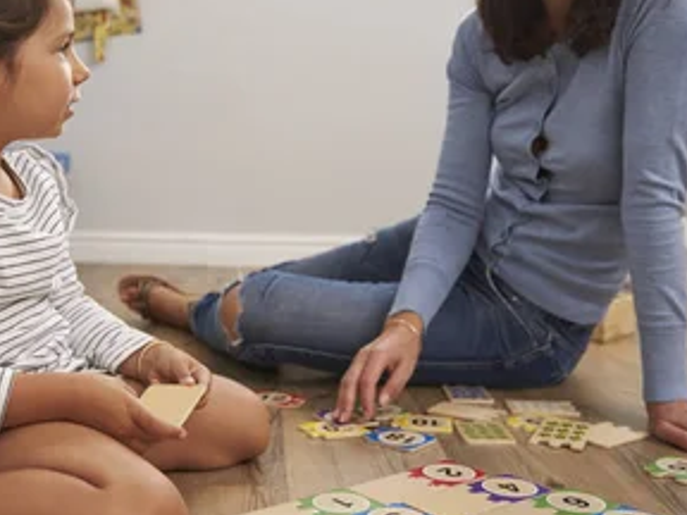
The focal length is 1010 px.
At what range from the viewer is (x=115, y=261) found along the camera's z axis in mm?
3109

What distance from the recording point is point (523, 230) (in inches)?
60.3

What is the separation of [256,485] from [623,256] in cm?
67

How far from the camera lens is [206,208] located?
3151mm

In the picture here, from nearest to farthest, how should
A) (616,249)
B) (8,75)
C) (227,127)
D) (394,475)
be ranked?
(8,75), (394,475), (616,249), (227,127)

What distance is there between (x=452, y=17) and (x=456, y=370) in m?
1.80

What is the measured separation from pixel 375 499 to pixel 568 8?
0.78 meters

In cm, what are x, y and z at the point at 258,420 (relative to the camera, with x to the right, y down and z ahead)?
(-10, 19, 122)

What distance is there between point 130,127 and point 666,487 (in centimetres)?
225

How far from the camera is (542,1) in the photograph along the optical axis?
151cm

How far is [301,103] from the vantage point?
10.3 feet

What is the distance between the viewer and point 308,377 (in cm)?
172

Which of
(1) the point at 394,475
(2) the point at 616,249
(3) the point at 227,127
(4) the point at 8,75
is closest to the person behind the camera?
(4) the point at 8,75

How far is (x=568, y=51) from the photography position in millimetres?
1473

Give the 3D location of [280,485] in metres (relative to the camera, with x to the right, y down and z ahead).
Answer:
(-0.07, 0.25, 1.16)

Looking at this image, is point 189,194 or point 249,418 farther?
point 189,194

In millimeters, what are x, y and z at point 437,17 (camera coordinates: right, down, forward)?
(291, -744, 3139)

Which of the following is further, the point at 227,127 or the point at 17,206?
the point at 227,127

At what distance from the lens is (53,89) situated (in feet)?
3.28

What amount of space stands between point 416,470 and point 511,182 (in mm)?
570

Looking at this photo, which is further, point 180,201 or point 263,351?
point 180,201

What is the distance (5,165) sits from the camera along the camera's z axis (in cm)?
109

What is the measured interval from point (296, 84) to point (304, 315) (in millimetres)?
1650
